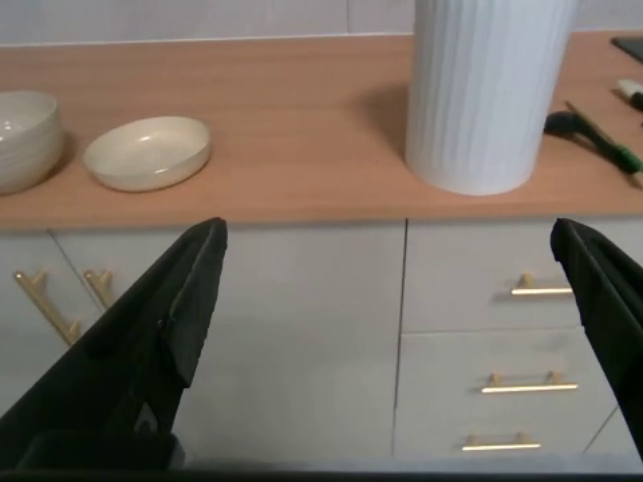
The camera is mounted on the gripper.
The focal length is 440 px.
(1) In this image, is the holder seen at (x=485, y=87) over 90 centimeters away from the camera? Answer yes or no.
Solution: No
(2) how far away is the spot at (x=457, y=176) from the camera in this shot
[centimeters] Digits only.
Solution: 42.1
(3) Need depth of the spot at (x=180, y=111) from the camera. [centimeters] Digits only.
Solution: 61.0
(4) Check whether the distance from the camera to the spot at (x=192, y=151) exceeds 100 centimeters. Answer yes or no.
Solution: No
(5) The spot at (x=16, y=111) is it farther from camera than the spot at (x=426, y=59)? Answer yes or no.
Solution: Yes
